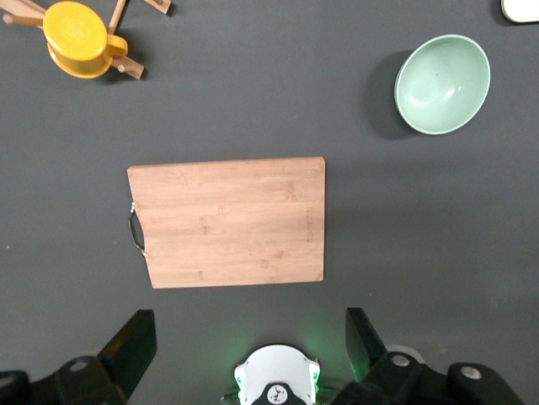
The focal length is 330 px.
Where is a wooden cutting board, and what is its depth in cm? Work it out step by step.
Location: (238, 223)
Endpoints: (142, 227), (323, 218)
Span in pixels = sqrt((323 - 142)^2 + (227 - 218)^2) = 181 px
Actual span ≈ 32.3 cm
Depth = focal length * actual span / span in pixels = 330 * 32.3 / 181 = 58.9 cm
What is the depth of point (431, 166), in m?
0.560
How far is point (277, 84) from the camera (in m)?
0.510
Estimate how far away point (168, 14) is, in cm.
47.4
